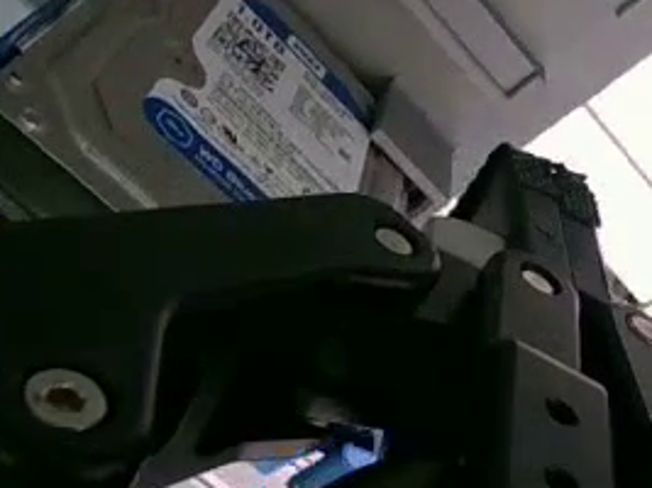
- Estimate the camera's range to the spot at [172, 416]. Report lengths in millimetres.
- roughly 99 mm
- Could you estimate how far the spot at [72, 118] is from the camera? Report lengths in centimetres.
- roughly 19.3 cm
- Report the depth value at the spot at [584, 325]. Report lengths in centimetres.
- roughly 12.5 cm
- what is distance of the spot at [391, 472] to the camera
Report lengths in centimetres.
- roughly 8.7 cm
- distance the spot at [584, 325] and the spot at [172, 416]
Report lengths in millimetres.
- roughly 56 mm
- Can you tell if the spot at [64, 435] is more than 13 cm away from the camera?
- no
